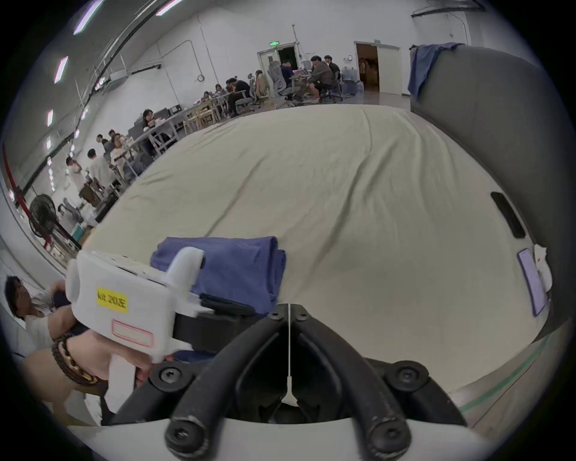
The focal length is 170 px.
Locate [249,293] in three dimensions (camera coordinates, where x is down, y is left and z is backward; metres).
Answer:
(0.094, 0.057, -0.240)

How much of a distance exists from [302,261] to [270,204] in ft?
0.529

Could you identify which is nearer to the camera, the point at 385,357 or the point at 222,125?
the point at 385,357

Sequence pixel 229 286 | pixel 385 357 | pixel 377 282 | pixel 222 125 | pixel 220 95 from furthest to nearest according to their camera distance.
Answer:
pixel 220 95
pixel 222 125
pixel 229 286
pixel 377 282
pixel 385 357

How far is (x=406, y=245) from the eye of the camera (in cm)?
24.2

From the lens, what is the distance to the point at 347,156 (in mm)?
447

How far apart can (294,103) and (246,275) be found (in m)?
4.327

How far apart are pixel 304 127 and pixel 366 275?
2.296 feet

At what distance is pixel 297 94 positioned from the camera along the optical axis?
311.4cm

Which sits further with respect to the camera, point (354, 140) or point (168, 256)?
point (354, 140)

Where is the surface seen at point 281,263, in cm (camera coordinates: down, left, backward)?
(5.1, 1.1, -26.6)

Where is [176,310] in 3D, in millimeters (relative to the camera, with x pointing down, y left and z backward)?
(74, 103, -125)

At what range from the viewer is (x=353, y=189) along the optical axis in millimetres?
350

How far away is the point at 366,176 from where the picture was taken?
37.2 centimetres

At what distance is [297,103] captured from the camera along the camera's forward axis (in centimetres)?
330.6

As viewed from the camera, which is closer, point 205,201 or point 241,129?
point 205,201

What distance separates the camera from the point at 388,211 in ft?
0.961

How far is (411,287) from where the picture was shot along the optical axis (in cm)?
19.8

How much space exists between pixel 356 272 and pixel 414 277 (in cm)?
9.4

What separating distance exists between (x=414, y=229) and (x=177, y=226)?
1.779ft

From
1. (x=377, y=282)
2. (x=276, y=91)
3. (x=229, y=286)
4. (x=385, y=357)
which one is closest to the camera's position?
(x=385, y=357)

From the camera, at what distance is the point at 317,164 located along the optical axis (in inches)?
17.47

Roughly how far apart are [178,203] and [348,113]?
3.061 ft
